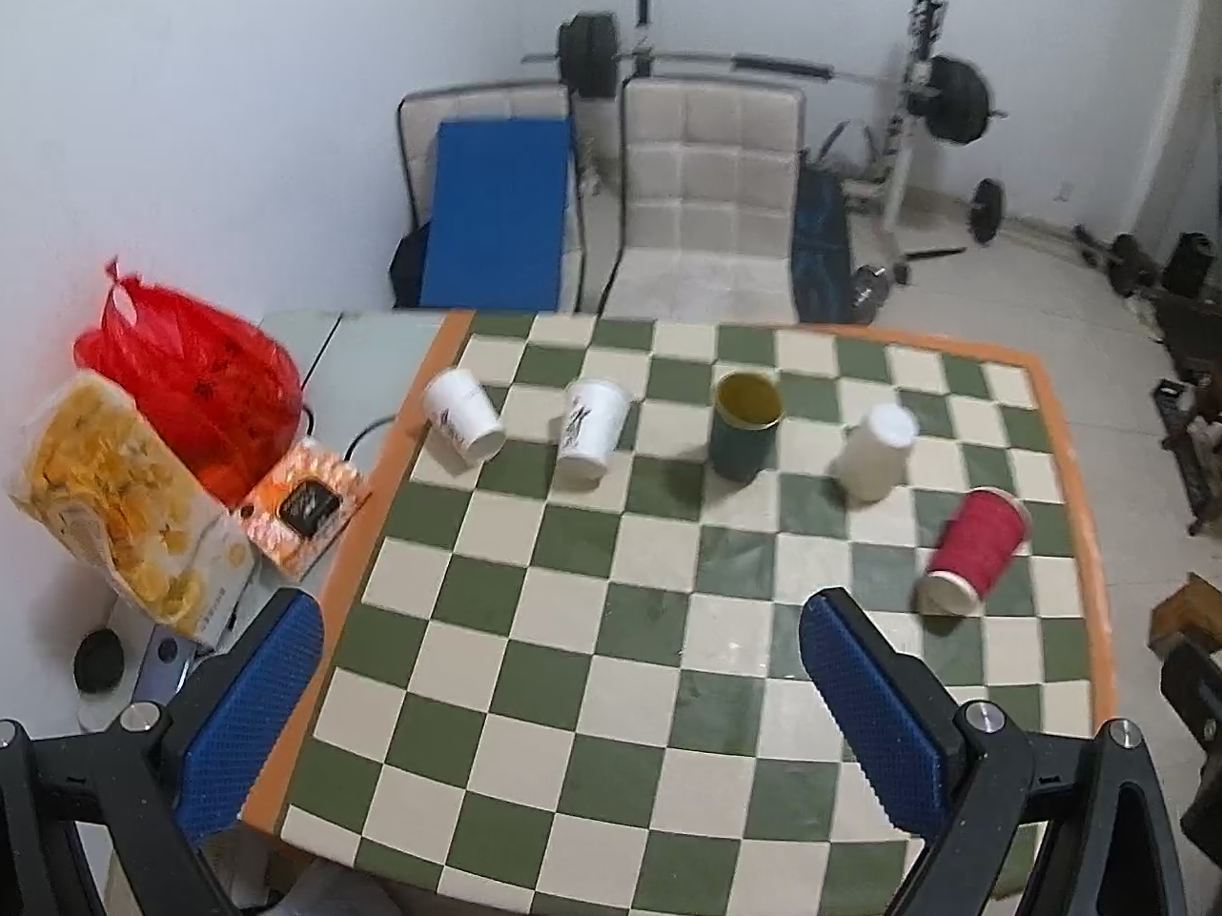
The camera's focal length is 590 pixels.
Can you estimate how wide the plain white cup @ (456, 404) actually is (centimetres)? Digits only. 6.4
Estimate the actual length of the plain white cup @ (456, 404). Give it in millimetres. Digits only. 104
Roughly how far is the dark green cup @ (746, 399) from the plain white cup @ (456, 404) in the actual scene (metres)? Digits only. 0.302
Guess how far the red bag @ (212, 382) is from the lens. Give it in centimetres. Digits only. 57.0
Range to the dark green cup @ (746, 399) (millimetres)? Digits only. 560
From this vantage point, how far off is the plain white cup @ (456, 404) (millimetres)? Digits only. 619
